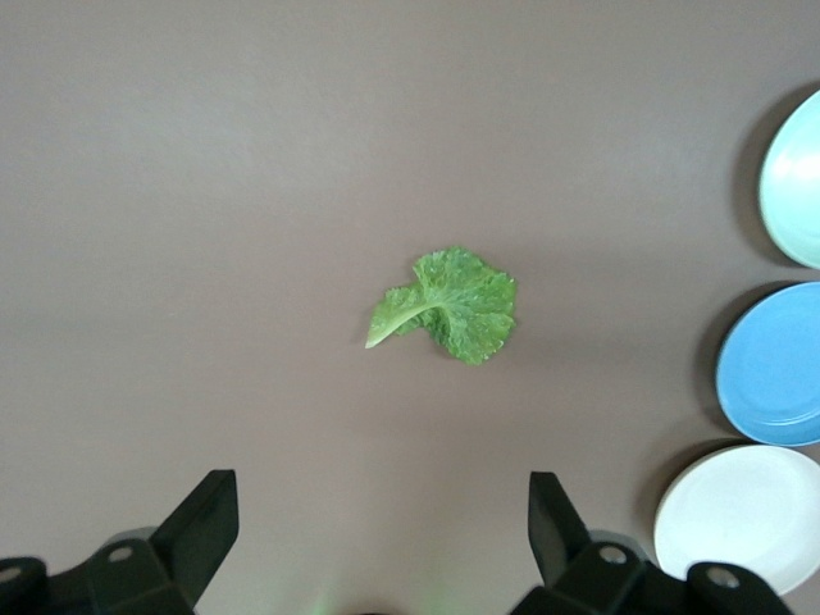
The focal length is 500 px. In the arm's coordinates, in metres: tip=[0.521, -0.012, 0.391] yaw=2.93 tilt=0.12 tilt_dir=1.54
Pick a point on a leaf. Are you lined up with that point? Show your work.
Leaf: pixel (463, 300)
Going straight down, the gripper lands at: (396, 299)
Error right in the picture ≈ 0.071 m
Error up in the picture ≈ 0.000 m
Picture right, in the arm's axes = (cos(yaw), sin(yaw)) = (cos(2.93), sin(2.93)) = (-0.978, 0.210)
Picture up, in the arm's axes = (-sin(yaw), cos(yaw)) = (-0.210, -0.978)
Move = error right × picture right + error up × picture up = 0.071 × (-0.978, 0.210) + 0.000 × (-0.210, -0.978) = (-0.069, 0.015) m
New position = tip + move = (0.521, -0.012) + (-0.069, 0.015) = (0.452, 0.003) m
Length of the move = √((-0.069)² + 0.015²) = 0.071 m
Lined up (within 0.02 m)? 0.071 ≥ 0.02, so no
